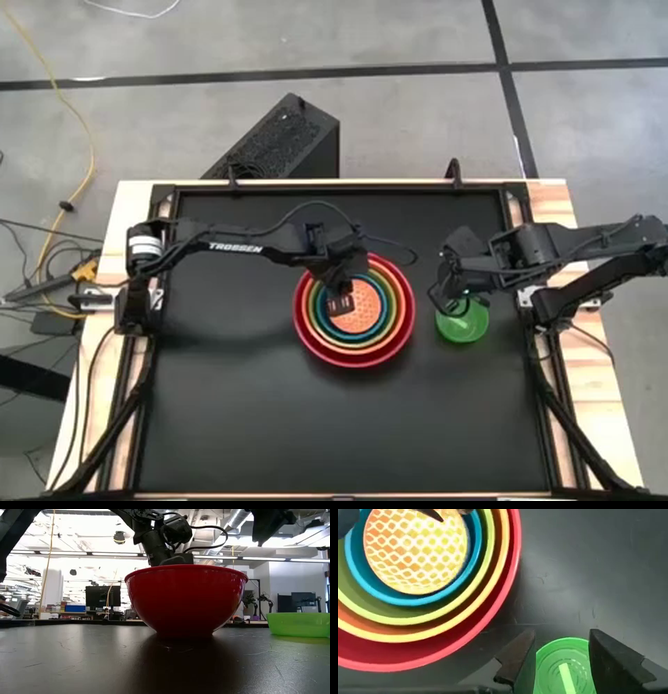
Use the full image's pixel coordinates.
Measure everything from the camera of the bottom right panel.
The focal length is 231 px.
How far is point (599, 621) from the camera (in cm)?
32.1
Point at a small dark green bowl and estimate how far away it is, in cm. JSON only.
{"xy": [565, 683], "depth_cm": 31.5}
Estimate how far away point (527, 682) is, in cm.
8.2
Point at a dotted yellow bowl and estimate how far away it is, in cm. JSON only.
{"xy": [415, 539], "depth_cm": 25.4}
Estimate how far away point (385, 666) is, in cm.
21.7
